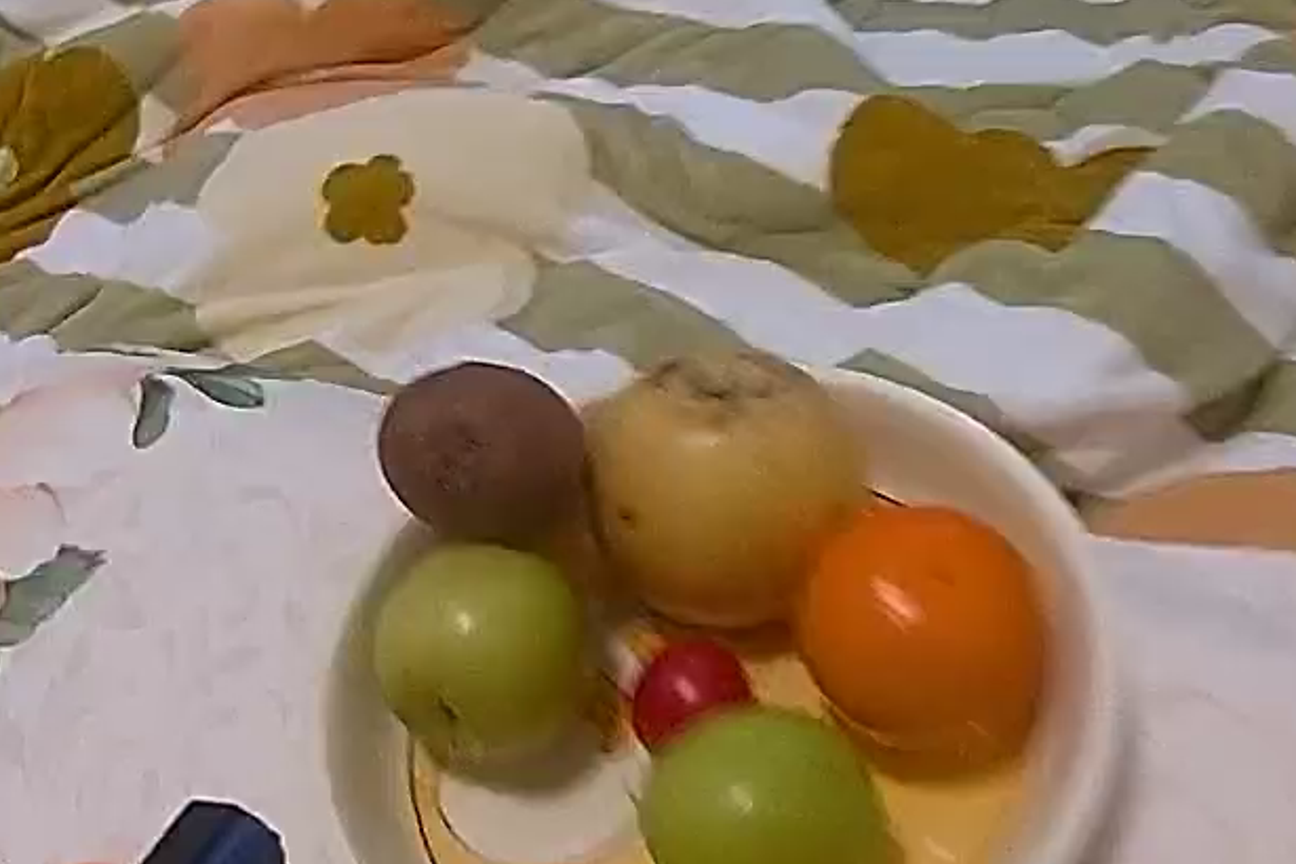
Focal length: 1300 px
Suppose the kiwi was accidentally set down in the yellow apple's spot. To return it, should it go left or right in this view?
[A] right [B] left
[B]
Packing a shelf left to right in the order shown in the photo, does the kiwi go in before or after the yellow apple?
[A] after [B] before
[B]
